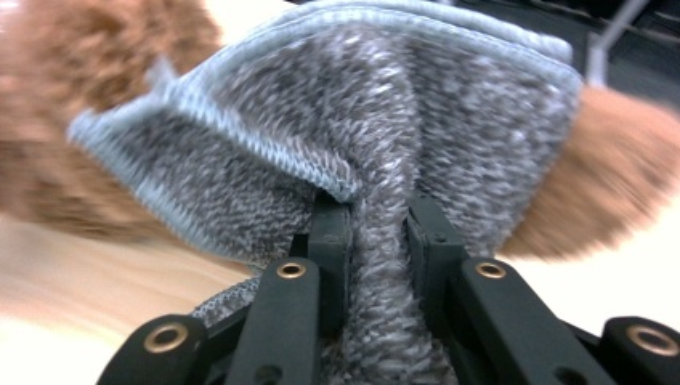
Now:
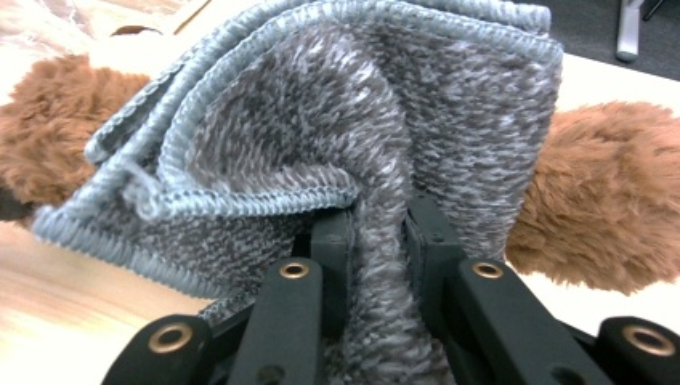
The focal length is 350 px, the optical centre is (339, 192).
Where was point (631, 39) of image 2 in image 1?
[598, 76]
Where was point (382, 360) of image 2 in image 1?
moved
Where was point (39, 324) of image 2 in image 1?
out of view
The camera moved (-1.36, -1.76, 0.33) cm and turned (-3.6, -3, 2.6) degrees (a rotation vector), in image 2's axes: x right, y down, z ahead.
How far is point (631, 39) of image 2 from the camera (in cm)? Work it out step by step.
Match in image 1: (598, 76)
Lens distortion: small
Corrected for the turn = (598, 76) rotated by (3.6, 3, -2.6) degrees = (628, 33)
Disparity in y = 33 - 39 = -6 px, too small to triangulate
Estimated depth ≈ 141.3 cm
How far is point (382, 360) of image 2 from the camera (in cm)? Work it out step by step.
Match in image 1: it moved, so can't triangulate
Estimated depth ≈ 7.4 cm
